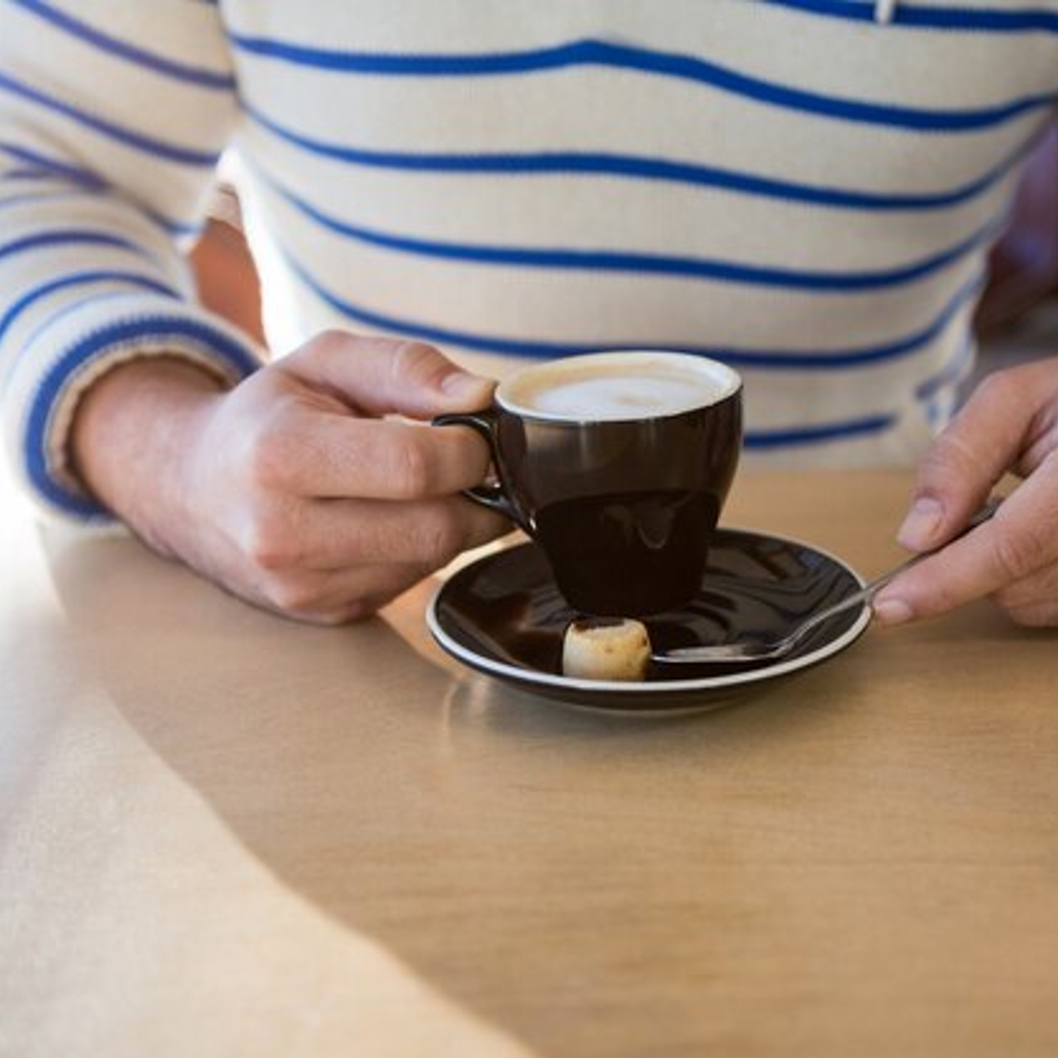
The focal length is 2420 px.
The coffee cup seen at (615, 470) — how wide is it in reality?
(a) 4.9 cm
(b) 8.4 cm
b

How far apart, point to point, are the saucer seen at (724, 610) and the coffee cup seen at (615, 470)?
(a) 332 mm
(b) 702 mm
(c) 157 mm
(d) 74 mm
d

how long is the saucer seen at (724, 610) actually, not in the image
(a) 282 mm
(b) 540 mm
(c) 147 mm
c

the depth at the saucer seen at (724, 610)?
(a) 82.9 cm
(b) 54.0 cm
a

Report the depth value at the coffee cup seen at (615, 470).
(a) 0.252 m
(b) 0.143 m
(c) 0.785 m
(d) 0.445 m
c

